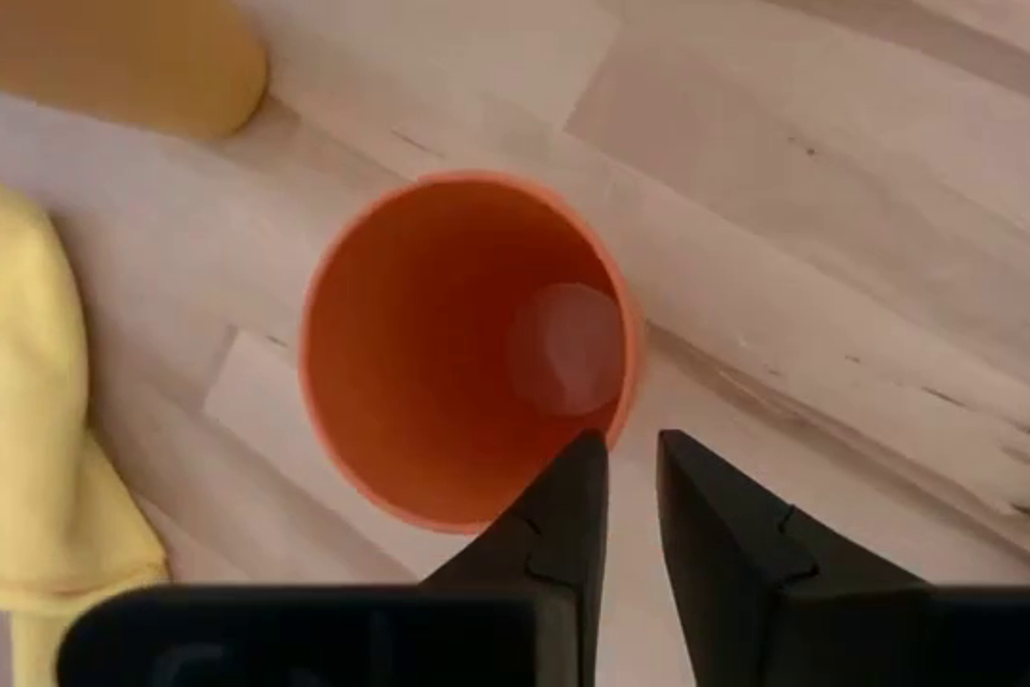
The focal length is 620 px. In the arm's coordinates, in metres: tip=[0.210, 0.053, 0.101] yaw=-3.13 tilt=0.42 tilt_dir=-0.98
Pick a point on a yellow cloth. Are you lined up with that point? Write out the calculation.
Yellow cloth: pixel (65, 542)
Where the gripper would land: (687, 394)
Error right in the image: about -0.246 m
Error up in the image: about -0.063 m
Image right, in the arm's axes = (cos(yaw), sin(yaw)) = (cos(-3.13), sin(-3.13)) = (-1.000, -0.012)
Image up, in the arm's axes = (-sin(yaw), cos(yaw)) = (0.012, -1.000)
Move = error right * image right + error up * image up = -0.246 * (-1.000, -0.012) + (-0.063) * (0.012, -1.000) = (0.245, 0.066) m
Goal = tip + move = (0.210, 0.053) + (0.245, 0.066) = (0.455, 0.119) m
Distance to move = sqrt(0.245^2 + 0.066^2) = 0.254 m
Lined up (within 0.02 m)? 0.254 >= 0.02, so no
